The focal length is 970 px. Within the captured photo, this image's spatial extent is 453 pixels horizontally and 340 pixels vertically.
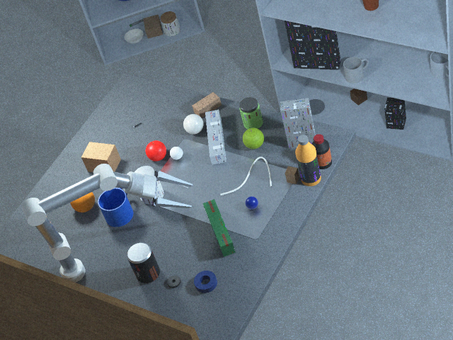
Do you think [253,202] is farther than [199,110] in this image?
No

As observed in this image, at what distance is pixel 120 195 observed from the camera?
303.6 cm

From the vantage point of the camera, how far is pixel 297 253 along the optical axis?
12.808 feet

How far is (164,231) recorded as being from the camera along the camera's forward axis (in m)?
2.97

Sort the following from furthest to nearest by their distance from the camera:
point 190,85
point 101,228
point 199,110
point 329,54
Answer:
point 190,85, point 329,54, point 199,110, point 101,228

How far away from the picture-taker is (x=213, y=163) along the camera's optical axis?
3.11 metres

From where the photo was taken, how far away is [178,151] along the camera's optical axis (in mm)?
3130

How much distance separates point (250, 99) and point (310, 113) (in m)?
0.25

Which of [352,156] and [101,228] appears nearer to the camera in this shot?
[101,228]

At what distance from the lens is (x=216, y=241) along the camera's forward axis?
9.536ft

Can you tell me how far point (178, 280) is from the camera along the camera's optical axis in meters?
2.83

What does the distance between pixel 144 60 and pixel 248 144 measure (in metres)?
1.91

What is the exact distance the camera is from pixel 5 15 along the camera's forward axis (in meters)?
5.36

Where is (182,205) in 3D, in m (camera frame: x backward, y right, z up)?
(-2.893, -0.130, -0.107)

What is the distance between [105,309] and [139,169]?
58.6 centimetres

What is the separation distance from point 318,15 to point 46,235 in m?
1.65

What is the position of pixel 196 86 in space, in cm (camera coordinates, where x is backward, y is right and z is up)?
(-467.3, -14.5, 40.2)
